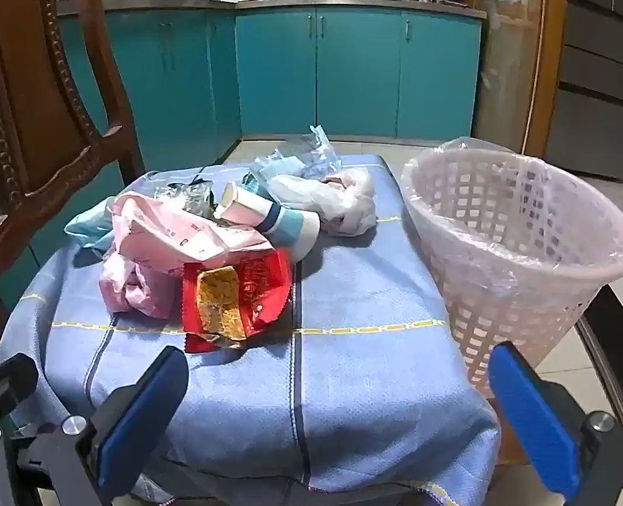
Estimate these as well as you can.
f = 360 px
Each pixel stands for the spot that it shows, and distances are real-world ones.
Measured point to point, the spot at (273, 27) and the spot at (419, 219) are 1.71 m apart.
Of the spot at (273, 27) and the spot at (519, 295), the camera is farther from the spot at (273, 27).
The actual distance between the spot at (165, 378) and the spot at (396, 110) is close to 1.91 m.
